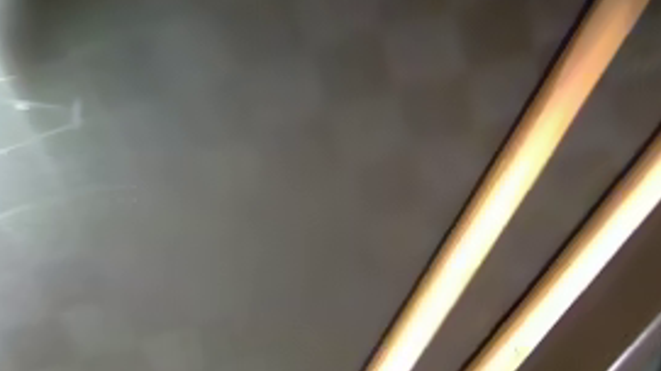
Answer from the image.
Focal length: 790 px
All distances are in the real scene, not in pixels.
pixel (440, 147) ↔ pixel (279, 45) distance = 3.7 centimeters
pixel (532, 64) range from camera = 14.1 centimeters
pixel (520, 225) distance from pixel (532, 64) = 3.5 centimeters
pixel (374, 150) z-depth = 14.5 centimeters
greater camera distance (pixel (520, 225), pixel (279, 45)) = pixel (520, 225)
